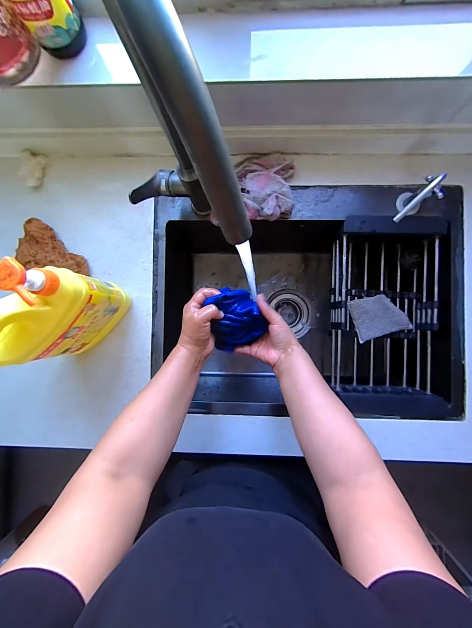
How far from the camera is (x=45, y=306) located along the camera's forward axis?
1.047 feet

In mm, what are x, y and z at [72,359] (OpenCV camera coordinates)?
(-309, 85, 497)

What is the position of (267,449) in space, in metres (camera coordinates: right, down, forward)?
(0.059, 0.256, 0.496)

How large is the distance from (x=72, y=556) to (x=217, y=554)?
113 millimetres

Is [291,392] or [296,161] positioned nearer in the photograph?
[291,392]

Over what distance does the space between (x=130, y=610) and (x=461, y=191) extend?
75.1 centimetres

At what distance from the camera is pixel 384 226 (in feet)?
1.673

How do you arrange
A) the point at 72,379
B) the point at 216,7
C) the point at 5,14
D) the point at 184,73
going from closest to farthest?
the point at 184,73 → the point at 5,14 → the point at 216,7 → the point at 72,379

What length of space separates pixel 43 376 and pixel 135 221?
1.143ft

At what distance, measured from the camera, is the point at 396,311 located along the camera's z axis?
0.566 meters

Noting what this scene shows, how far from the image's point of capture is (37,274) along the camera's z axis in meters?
0.292

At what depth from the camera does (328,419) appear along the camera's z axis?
0.359m

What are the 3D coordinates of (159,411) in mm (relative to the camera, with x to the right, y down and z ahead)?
(-104, 133, 357)

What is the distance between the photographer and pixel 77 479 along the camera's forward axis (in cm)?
29.1

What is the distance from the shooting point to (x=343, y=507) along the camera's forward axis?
1.001ft

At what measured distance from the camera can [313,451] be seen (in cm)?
36.1

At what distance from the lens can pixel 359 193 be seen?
1.732ft

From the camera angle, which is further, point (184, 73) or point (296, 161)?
point (296, 161)

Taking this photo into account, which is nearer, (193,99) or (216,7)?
(193,99)

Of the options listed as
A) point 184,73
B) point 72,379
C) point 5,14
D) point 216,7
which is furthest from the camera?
point 72,379

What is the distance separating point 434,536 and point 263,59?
5.547 ft

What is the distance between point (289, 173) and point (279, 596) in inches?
22.41

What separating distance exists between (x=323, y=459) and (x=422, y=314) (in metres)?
0.397
